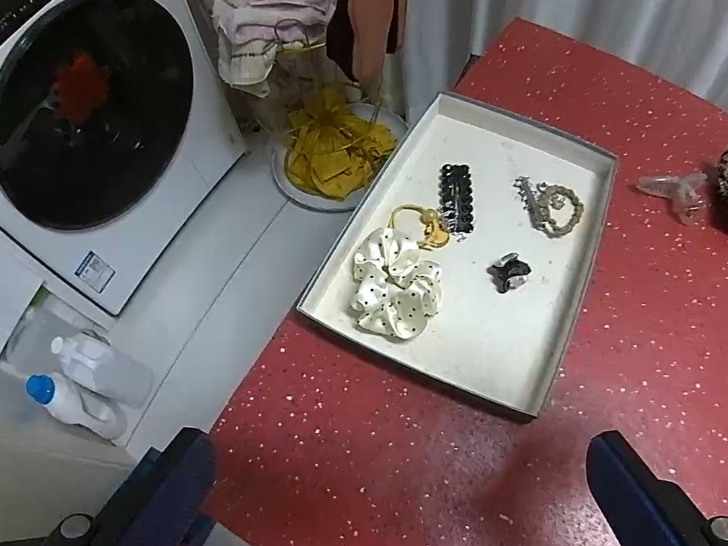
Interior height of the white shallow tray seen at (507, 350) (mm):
23
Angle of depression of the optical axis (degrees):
62
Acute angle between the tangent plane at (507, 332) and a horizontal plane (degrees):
1
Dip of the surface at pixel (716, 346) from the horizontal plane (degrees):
0
